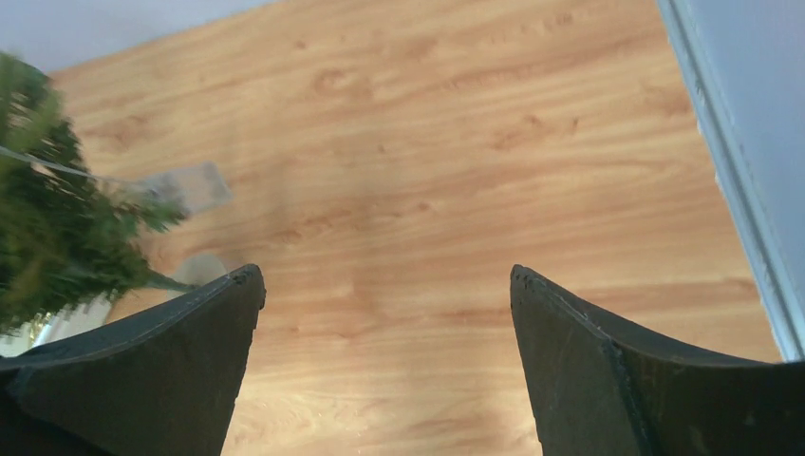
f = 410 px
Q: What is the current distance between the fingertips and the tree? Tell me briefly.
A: 192 millimetres from the fingertips.
